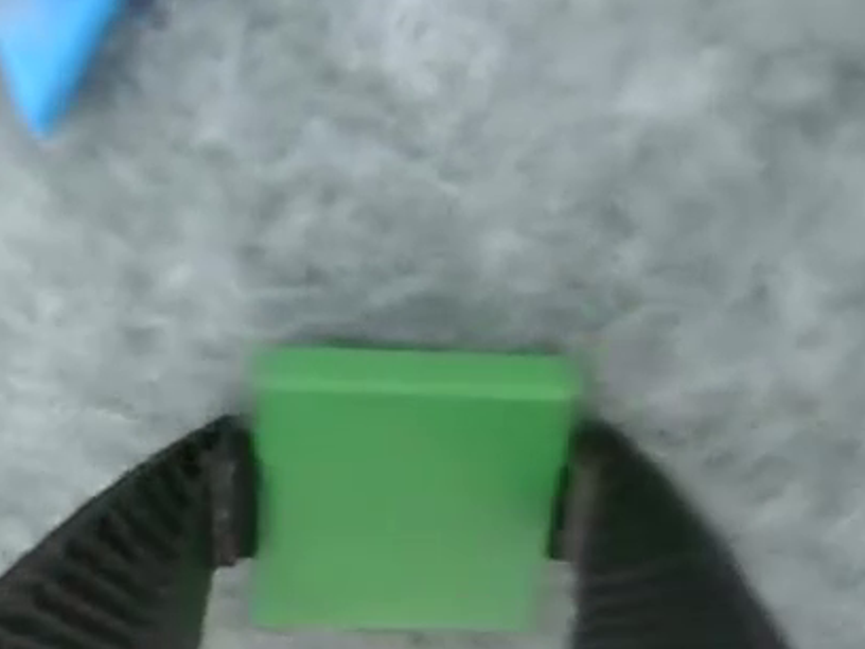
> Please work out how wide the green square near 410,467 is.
1.3 inches
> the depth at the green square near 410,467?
4.2 inches
